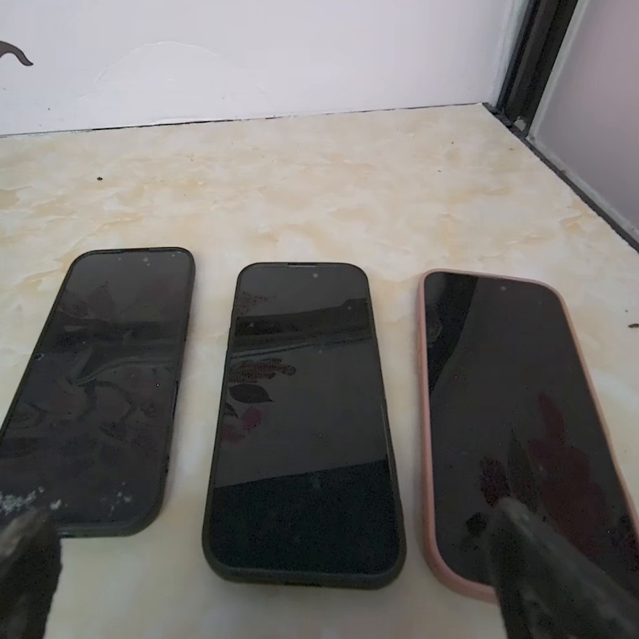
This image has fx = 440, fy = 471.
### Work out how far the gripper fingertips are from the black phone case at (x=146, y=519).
~9.6 cm

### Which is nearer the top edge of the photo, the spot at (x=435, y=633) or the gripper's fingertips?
the gripper's fingertips

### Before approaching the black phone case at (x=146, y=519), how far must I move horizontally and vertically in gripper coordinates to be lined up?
4.6 cm left and 6.7 cm down

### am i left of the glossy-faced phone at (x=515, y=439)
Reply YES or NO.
YES

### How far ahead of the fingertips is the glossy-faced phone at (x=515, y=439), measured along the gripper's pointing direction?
~7.3 cm

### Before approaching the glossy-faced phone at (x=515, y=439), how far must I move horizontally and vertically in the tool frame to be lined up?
10.4 cm right and 5.2 cm down

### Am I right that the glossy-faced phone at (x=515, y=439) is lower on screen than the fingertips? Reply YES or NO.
NO

